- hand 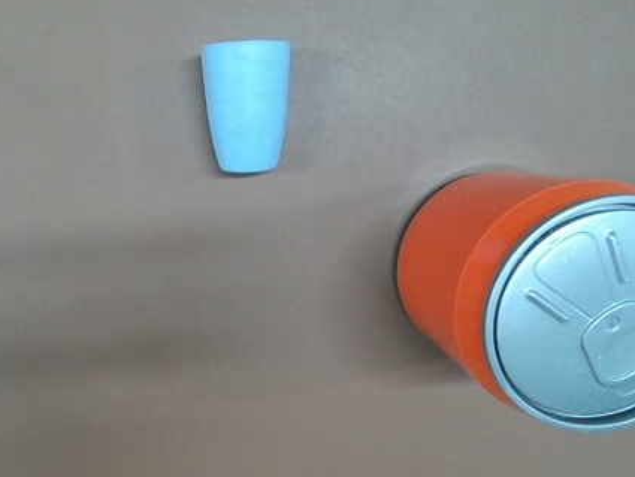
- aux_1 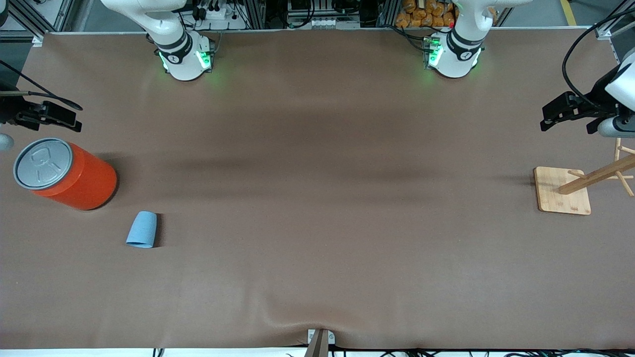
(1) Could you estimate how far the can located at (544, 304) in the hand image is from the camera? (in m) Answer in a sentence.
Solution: The image puts the can located at (544, 304) in the hand image at a depth of 0.384 m.
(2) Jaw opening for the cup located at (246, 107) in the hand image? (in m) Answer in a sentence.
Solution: A gripper closing on the cup located at (246, 107) in the hand image needs an opening of about 0.069 m.
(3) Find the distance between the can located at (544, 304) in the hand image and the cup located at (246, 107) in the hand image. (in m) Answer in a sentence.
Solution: A string stretched from the can located at (544, 304) in the hand image to the cup located at (246, 107) in the hand image would measure 0.275 m.
